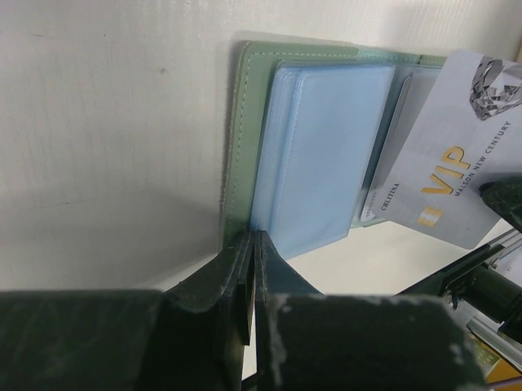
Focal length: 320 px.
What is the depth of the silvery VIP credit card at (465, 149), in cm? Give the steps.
Real span ≈ 8.6 cm
Edge pixels: (424, 232), (510, 62)
Apparent span = √((510 - 424)² + (232 - 62)²) = 191 px
Depth = focal length × real span / apparent span = 320 × 8.6 / 191 = 14.4 cm
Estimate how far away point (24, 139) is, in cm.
8.7
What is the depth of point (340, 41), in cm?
13.3
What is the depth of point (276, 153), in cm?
12.9
